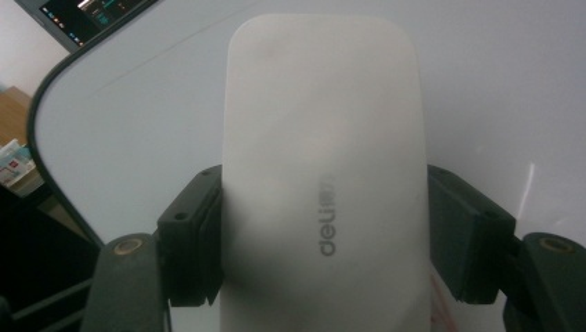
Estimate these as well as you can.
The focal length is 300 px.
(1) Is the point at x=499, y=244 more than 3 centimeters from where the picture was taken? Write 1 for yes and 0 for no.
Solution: 1
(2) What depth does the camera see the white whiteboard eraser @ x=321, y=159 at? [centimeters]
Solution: 8.9 centimeters from the camera.
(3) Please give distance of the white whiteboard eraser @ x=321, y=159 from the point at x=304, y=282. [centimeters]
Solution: About 3.6 centimeters apart.
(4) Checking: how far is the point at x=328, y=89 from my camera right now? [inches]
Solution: Roughly 3.6 inches.
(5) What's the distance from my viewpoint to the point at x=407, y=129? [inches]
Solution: I'd say 3.6 inches.
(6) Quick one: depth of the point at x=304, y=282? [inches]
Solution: Close to 3.3 inches.
